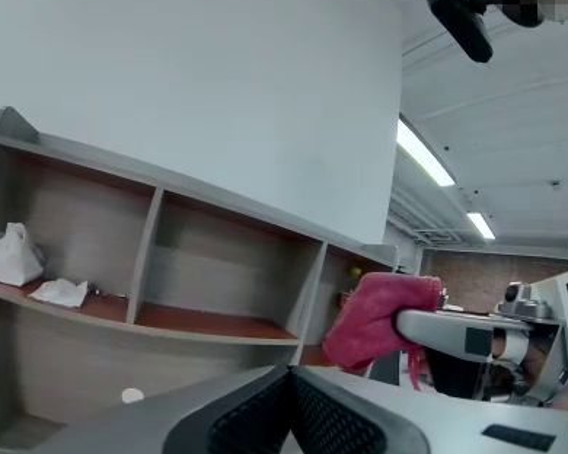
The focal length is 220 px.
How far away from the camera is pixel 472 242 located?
436.7cm

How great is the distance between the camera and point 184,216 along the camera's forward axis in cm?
43.9

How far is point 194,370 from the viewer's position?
0.41 meters

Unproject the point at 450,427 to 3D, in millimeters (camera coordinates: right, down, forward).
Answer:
(50, 58, 39)

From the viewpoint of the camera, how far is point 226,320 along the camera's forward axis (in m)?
0.42

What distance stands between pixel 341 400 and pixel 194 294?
1.426 feet

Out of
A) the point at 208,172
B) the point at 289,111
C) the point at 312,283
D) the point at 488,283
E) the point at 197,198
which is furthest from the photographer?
the point at 488,283

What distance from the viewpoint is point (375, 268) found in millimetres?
593

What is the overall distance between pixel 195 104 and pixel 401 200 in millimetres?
3878

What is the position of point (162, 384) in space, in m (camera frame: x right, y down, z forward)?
(-0.274, 0.336, 0.375)

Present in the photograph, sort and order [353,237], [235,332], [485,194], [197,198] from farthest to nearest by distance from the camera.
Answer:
1. [485,194]
2. [353,237]
3. [235,332]
4. [197,198]

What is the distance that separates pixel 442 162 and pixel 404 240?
3.24m

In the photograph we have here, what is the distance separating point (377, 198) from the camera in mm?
724

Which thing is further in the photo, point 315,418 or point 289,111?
point 289,111

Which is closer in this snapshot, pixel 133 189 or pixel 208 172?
pixel 133 189

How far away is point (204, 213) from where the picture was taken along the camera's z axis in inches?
17.32

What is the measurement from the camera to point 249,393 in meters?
0.07

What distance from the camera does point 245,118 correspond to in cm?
51.3

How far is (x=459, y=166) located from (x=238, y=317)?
3331 mm

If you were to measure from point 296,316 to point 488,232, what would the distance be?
4557mm

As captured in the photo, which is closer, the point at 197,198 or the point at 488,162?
the point at 197,198

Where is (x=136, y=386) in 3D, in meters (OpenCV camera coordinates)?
(-0.325, 0.329, 0.349)

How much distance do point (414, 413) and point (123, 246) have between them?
1.580ft
